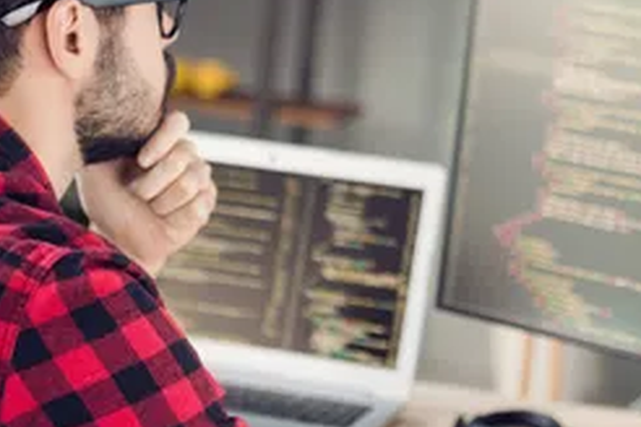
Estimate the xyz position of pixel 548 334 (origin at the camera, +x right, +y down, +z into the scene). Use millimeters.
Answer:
(238, 127, 1913)

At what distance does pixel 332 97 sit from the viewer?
5020 millimetres

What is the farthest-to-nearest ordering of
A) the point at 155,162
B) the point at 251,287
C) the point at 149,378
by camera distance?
the point at 251,287, the point at 155,162, the point at 149,378

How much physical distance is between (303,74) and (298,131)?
0.60 feet

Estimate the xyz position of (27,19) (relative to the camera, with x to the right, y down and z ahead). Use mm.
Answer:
(-205, -135, 1288)

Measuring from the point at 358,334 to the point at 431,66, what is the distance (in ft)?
9.89

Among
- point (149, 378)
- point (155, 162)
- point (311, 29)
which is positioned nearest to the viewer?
point (149, 378)

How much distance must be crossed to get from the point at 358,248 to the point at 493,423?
24 centimetres

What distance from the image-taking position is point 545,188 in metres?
1.89

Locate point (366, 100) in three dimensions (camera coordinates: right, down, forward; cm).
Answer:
(12, -31, 501)

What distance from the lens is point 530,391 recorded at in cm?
257

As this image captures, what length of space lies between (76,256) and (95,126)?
0.26 metres

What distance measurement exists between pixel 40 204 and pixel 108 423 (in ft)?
0.61

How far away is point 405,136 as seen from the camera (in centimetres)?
501

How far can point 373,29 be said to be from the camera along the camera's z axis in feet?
16.3

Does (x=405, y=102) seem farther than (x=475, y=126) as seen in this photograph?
Yes

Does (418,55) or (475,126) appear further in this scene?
(418,55)

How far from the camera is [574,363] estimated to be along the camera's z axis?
2.87 metres

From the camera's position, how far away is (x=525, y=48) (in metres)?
1.89

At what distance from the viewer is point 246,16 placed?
198 inches

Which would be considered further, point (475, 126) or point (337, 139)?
point (337, 139)

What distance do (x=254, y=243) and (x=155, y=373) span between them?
0.87 meters

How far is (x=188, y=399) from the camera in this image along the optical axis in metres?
1.17
